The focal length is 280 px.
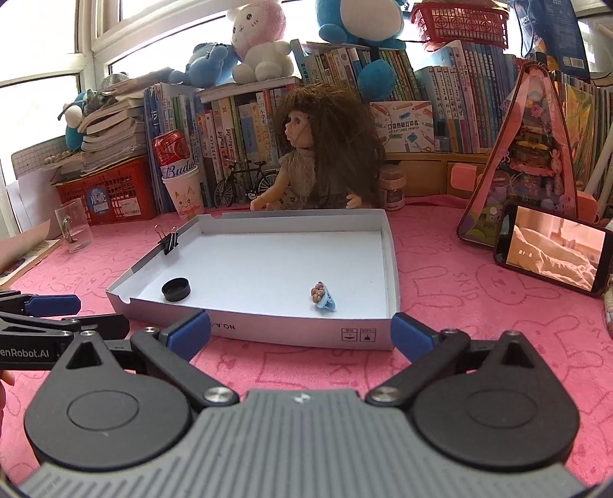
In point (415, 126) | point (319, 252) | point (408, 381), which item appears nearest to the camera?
point (408, 381)

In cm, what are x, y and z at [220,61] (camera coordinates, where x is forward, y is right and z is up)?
(51.9, -18.0, 40.2)

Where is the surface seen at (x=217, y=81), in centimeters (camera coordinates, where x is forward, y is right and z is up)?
(56.0, -19.5, 37.4)

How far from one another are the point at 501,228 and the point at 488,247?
0.167 ft

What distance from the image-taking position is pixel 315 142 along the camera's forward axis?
41.7 cm

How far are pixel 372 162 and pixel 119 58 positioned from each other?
36.65 inches

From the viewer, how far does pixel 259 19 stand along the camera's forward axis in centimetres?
48.5

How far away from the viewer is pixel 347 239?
39.2cm

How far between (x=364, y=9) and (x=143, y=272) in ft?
2.005

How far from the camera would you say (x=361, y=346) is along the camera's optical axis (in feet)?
0.708

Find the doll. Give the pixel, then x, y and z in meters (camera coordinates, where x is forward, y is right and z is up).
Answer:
(325, 153), at (0.413, 0.034, 0.135)

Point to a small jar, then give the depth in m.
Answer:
[391,192], 0.464 m

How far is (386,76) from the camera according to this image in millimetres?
444

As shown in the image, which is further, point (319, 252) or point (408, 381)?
point (319, 252)

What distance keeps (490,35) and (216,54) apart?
0.584m

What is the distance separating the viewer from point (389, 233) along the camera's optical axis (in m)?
0.326

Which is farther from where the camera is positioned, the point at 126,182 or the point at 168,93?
the point at 126,182

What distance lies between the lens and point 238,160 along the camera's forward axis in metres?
0.583

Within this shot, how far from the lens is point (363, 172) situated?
417 millimetres
